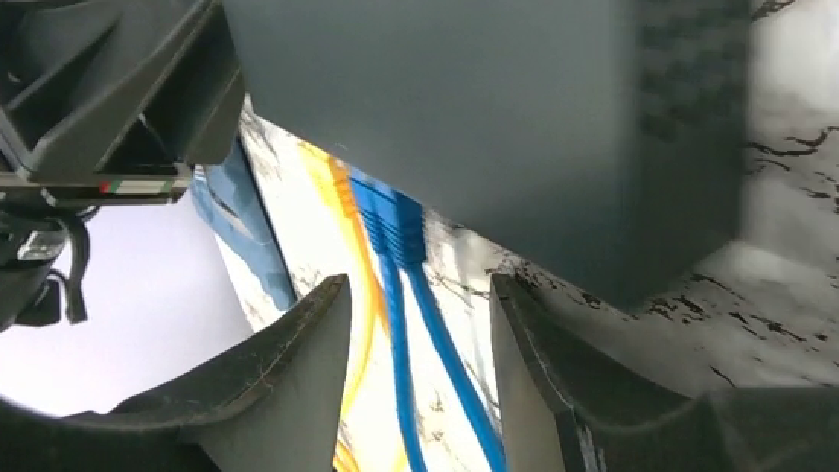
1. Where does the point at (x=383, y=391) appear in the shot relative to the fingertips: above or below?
below
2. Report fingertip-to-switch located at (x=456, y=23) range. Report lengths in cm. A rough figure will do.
approx. 8cm
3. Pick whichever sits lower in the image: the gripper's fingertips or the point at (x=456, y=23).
the gripper's fingertips
